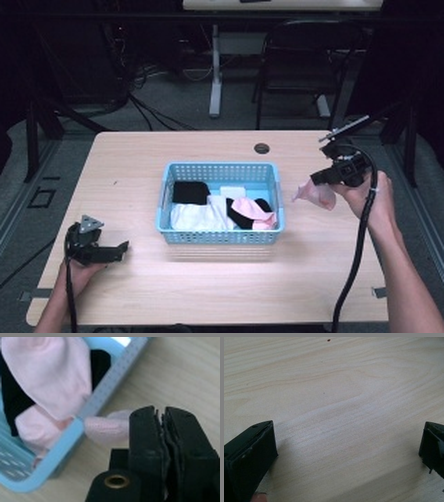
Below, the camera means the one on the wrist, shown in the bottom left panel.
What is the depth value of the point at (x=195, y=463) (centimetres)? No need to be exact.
about 8 cm
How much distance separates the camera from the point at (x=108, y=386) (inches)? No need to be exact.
about 9 in
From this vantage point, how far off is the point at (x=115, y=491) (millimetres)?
about 69 mm
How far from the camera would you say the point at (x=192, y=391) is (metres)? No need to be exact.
about 0.30 m
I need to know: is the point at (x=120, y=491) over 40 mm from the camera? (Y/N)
Y
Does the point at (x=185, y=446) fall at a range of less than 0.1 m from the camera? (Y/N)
Y
